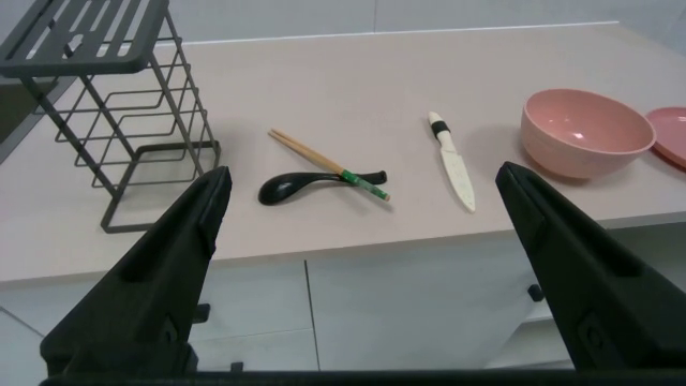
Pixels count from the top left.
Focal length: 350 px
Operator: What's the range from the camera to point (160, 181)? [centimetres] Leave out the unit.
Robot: 46.3
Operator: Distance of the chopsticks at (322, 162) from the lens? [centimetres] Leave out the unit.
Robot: 47.0
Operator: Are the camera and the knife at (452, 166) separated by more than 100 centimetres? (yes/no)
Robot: No.
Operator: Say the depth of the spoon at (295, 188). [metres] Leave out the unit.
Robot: 0.430
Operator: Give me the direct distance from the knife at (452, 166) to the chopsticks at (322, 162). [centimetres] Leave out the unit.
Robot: 17.5
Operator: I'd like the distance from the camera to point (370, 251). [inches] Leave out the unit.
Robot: 15.6
